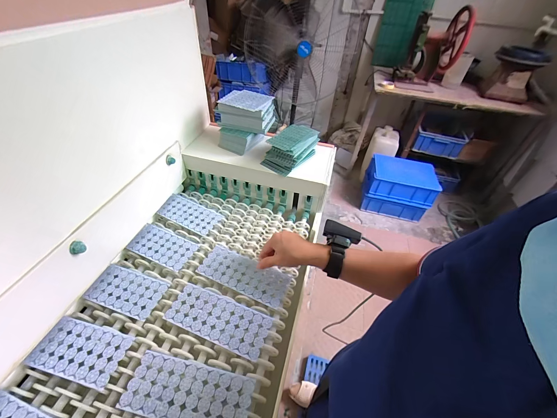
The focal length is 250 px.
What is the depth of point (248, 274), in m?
0.549
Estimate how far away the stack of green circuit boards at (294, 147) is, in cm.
70.0
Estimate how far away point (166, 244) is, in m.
0.597
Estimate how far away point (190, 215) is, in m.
0.673
